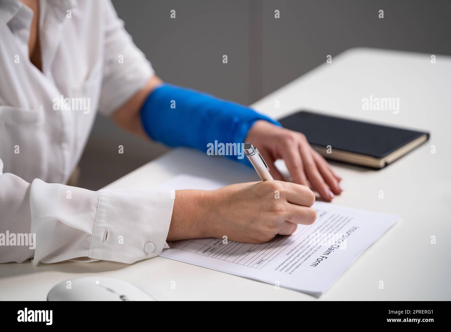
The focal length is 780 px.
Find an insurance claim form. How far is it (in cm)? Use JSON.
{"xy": [285, 252], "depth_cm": 85.3}
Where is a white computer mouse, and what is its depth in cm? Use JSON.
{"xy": [96, 290], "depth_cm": 73.8}
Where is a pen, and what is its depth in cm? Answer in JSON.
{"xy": [257, 162], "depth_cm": 87.1}
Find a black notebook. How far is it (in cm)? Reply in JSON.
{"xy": [354, 139], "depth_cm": 112.6}
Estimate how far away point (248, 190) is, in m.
0.880
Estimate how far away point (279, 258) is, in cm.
84.0
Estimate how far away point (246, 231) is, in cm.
86.7
